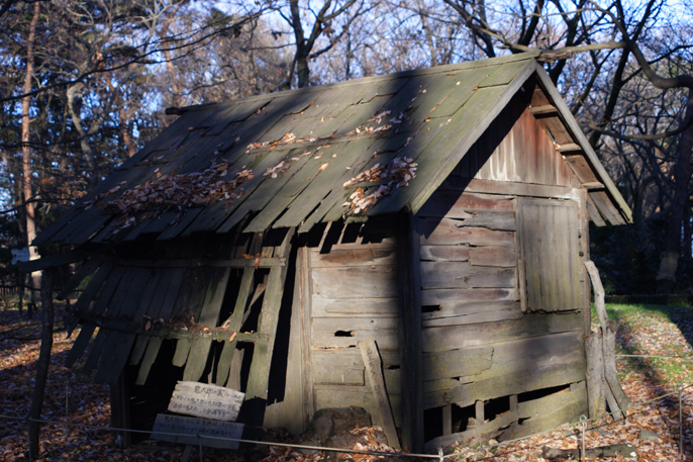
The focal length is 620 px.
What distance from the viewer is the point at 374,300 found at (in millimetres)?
7805

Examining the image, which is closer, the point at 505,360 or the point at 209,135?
the point at 505,360

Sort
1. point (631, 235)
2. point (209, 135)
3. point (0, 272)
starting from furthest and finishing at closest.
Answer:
point (631, 235) → point (0, 272) → point (209, 135)

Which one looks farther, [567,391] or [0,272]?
[0,272]

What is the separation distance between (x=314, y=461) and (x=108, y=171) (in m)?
19.2

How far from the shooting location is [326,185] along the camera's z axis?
745 cm

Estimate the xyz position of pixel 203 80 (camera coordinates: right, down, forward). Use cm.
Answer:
(-740, -779, 3189)

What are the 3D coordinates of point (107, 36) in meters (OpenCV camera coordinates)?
(-6.74, -5.48, 17.39)

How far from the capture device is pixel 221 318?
27.9ft

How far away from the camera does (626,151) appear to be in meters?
46.5

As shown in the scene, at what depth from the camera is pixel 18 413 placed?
11555 mm

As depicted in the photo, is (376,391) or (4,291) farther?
(4,291)

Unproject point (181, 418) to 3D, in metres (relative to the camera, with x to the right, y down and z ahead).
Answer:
(-1.85, 2.09, 6.90)

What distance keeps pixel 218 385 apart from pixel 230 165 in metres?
3.65

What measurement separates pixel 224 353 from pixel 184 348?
721 millimetres

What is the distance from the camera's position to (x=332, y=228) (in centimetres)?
795

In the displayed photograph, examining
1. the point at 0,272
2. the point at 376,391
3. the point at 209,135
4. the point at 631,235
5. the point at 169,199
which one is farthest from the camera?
the point at 631,235

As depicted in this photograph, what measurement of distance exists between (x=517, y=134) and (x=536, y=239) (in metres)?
1.59

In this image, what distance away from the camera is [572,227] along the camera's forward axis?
32.8 ft

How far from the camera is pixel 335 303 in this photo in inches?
315

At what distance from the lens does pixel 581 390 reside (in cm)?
1008

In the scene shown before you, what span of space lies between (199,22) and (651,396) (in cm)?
1931

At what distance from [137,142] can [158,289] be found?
2370 centimetres
